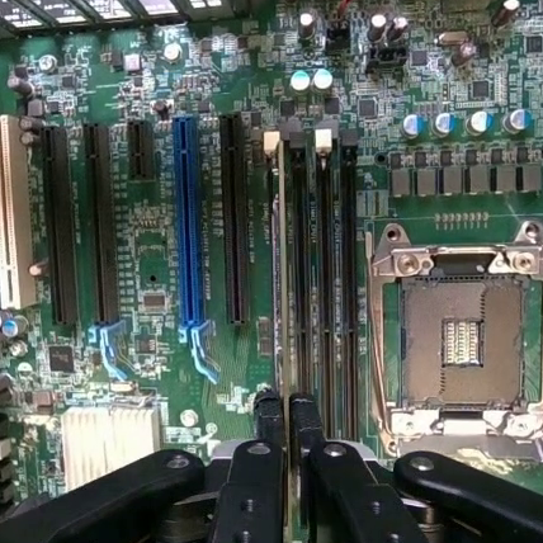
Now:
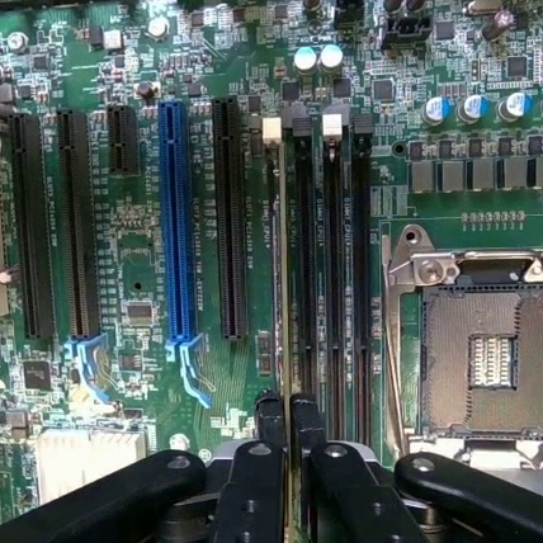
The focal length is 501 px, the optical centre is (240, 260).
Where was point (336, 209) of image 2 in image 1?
[327, 211]
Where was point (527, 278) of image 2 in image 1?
[491, 270]
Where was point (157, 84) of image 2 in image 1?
[171, 101]
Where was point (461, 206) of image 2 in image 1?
[434, 207]
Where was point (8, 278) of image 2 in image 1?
[38, 271]
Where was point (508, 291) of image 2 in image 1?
[474, 280]
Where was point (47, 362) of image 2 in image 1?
[70, 347]
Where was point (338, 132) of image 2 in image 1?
[328, 144]
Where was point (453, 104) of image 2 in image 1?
[427, 120]
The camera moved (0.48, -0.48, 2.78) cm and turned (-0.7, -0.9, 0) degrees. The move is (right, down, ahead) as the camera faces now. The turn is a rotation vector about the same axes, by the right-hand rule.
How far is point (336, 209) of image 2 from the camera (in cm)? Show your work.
Same point in image 1: (327, 211)
Lens distortion: small
Corrected for the turn = (327, 211) rotated by (0.7, 0.9, 0) degrees = (335, 205)
Disparity in y = 205 - 209 = -4 px, too small to triangulate
Depth ≈ 18.4 cm
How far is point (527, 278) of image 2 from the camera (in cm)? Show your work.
Same point in image 1: (491, 270)
Lens distortion: small
Corrected for the turn = (491, 270) rotated by (0.7, 0.9, 0) degrees = (501, 264)
Disparity in x = 501 - 527 = -26 px
Pixels from centre = 501 - 240 = 261 px
Depth = (focal length × move right - pixels from centre × move ahead) / disparity = (501 × 0.48 - 261 × 2.78) / (-26) = (240.48 - 725.58) / (-26) = -485.1 / (-26) = 18.7 cm
